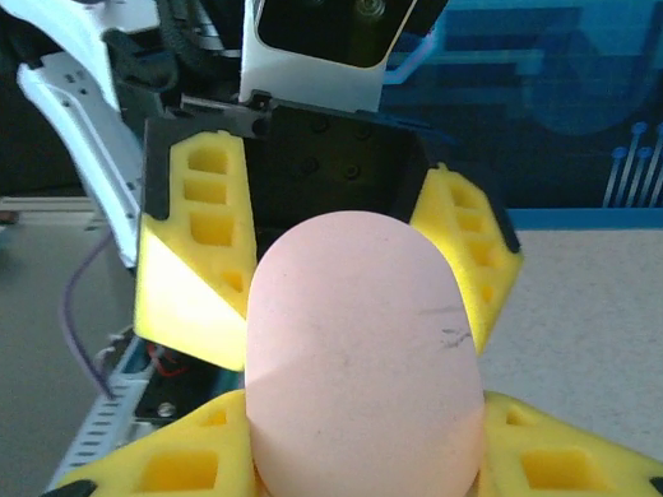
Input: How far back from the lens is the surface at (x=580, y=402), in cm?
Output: ~48.7 centimetres
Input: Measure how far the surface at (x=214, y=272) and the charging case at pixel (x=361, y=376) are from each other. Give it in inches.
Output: ~1.8 inches
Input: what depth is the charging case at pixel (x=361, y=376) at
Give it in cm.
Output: ~8.4 centimetres
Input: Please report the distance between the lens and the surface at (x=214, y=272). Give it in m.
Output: ~0.115 metres
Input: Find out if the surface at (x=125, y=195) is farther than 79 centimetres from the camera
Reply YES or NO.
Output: NO
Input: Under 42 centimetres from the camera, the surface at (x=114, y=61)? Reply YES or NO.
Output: YES
